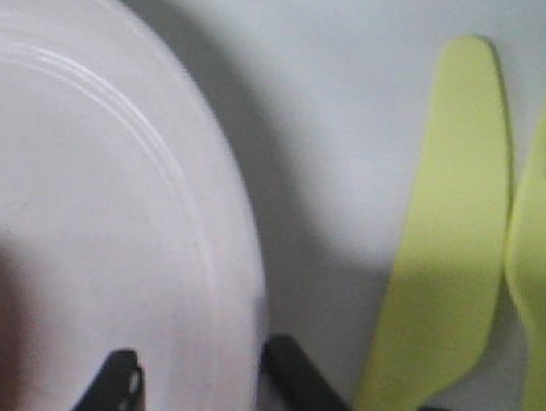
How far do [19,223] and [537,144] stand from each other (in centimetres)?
12.8

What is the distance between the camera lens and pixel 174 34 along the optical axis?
19.4 cm

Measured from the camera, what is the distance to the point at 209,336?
178 millimetres

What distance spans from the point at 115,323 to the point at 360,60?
0.286ft

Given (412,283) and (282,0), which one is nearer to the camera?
(412,283)

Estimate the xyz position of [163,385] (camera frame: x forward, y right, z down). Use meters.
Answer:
(0.178, -0.026, 0.043)

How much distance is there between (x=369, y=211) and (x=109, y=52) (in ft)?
0.26

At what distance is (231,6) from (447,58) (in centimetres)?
5.6

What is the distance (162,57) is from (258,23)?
2.8 cm

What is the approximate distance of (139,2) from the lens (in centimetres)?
19.8

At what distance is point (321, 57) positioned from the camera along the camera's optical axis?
0.602ft

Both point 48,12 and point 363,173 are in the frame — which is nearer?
point 363,173

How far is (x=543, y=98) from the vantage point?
0.545 feet

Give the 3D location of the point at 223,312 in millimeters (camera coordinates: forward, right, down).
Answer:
(176, -12, 25)

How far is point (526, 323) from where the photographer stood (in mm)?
158

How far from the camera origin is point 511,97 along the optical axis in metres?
0.17

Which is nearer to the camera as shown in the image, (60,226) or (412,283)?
(412,283)

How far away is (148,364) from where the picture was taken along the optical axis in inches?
7.10

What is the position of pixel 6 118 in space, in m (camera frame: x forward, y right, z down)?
(0.202, -0.074, -0.024)

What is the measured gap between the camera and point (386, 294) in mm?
167
